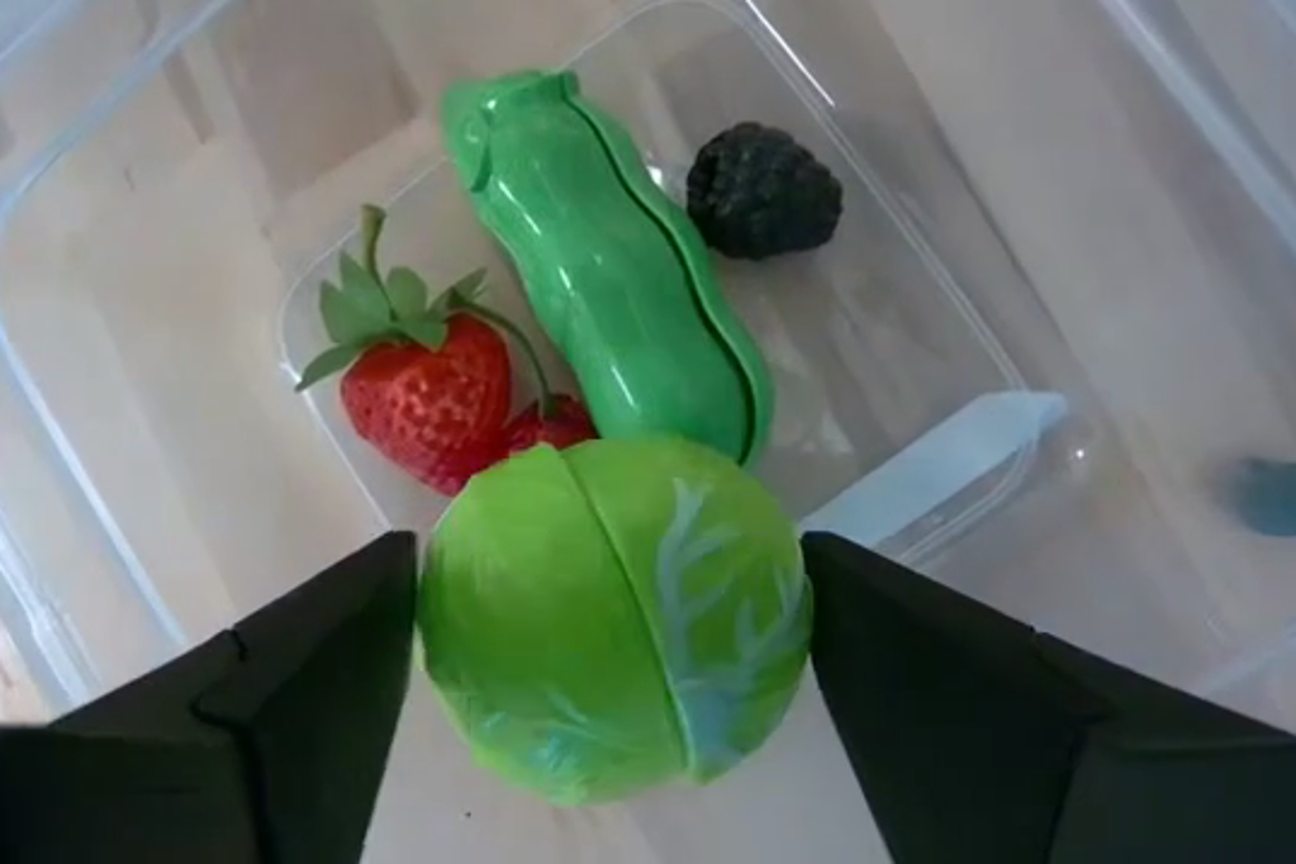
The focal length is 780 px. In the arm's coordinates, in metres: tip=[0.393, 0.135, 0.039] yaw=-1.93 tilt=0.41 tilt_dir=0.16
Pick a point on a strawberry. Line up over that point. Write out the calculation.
Strawberry: at (421, 392)
Where the gripper would land: (626, 573)
Offset right in the picture: about -0.037 m
Offset up in the picture: about 0.028 m
Picture right, in the arm's axes = (cos(yaw), sin(yaw)) = (cos(-1.93), sin(-1.93)) = (-0.352, -0.936)
Picture up, in the arm's axes = (-sin(yaw), cos(yaw)) = (0.936, -0.352)
Move = offset right * picture right + offset up * picture up = -0.037 * (-0.352, -0.936) + 0.028 * (0.936, -0.352) = (0.039, 0.025) m
New position = tip + move = (0.393, 0.135) + (0.039, 0.025) = (0.432, 0.160) m
Distance to move = sqrt(0.039^2 + 0.025^2) = 0.046 m
Already lined up (within 0.02 m)? 0.046 >= 0.02, so no
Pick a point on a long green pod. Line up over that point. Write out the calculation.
Long green pod: at (606, 283)
Where the gripper would land: (626, 573)
Offset right in the picture: about -0.005 m
Offset up in the picture: about 0.045 m
Picture right, in the arm's axes = (cos(yaw), sin(yaw)) = (cos(-1.93), sin(-1.93)) = (-0.352, -0.936)
Picture up, in the arm's axes = (-sin(yaw), cos(yaw)) = (0.936, -0.352)
Move = offset right * picture right + offset up * picture up = -0.005 * (-0.352, -0.936) + 0.045 * (0.936, -0.352) = (0.044, -0.011) m
New position = tip + move = (0.393, 0.135) + (0.044, -0.011) = (0.437, 0.124) m
Distance to move = sqrt(0.044^2 + (-0.011)^2) = 0.045 m
Already lined up (within 0.02 m)? 0.045 >= 0.02, so no
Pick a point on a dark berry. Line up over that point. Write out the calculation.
Dark berry: at (763, 191)
Where the gripper would land: (626, 573)
Offset right in the picture: about 0.021 m
Offset up in the picture: about 0.061 m
Picture right, in the arm's axes = (cos(yaw), sin(yaw)) = (cos(-1.93), sin(-1.93)) = (-0.352, -0.936)
Picture up, in the arm's axes = (-sin(yaw), cos(yaw)) = (0.936, -0.352)
Move = offset right * picture right + offset up * picture up = 0.021 * (-0.352, -0.936) + 0.061 * (0.936, -0.352) = (0.050, -0.041) m
New position = tip + move = (0.393, 0.135) + (0.050, -0.041) = (0.443, 0.094) m
Distance to move = sqrt(0.050^2 + (-0.041)^2) = 0.065 m
Already lined up (within 0.02 m)? 0.065 >= 0.02, so no
